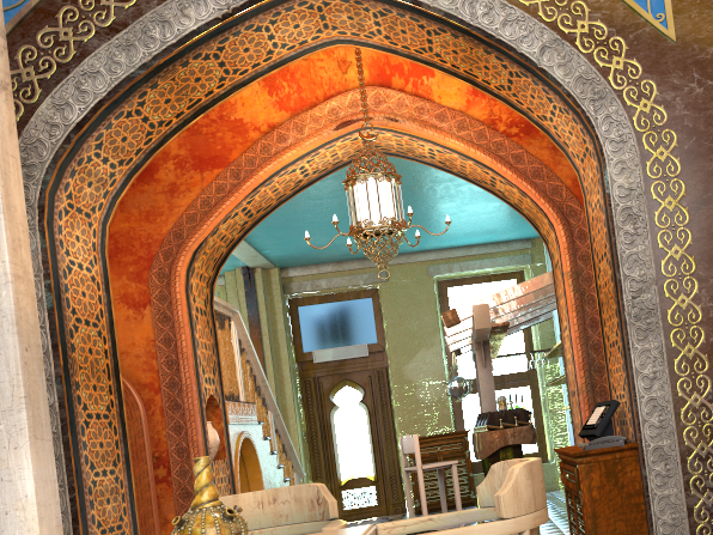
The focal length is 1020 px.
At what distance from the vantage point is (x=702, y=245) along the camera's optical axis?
676 cm

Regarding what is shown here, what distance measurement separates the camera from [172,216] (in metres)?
10.5

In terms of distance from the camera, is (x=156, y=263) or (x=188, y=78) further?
(x=156, y=263)

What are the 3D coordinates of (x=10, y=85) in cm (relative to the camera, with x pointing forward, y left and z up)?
(533, 152, 80)

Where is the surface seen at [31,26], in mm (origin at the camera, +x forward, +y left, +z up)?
(7428, 1991, 1486)

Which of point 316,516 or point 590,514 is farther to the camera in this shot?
point 590,514

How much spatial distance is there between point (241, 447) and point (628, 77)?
7007 millimetres

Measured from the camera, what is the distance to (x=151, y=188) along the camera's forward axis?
1053 cm

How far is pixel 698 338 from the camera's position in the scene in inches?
262

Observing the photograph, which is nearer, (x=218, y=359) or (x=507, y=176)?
(x=507, y=176)

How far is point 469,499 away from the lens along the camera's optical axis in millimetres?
16767

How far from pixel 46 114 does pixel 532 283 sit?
563cm

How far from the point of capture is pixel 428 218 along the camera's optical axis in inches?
605

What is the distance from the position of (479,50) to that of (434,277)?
35.1ft

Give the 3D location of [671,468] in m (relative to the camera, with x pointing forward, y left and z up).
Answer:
(6.46, -2.07, -1.32)

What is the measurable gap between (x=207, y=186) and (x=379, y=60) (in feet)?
6.57

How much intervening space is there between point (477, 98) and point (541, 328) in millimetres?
8084

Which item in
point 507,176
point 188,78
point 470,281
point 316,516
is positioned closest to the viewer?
point 316,516

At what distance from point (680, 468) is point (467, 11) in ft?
11.1

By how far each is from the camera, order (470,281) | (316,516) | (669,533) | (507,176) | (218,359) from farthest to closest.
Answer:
(470,281) → (218,359) → (507,176) → (669,533) → (316,516)

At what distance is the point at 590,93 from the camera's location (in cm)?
689

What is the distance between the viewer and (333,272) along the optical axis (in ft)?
59.6

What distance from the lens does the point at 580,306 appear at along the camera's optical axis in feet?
32.5
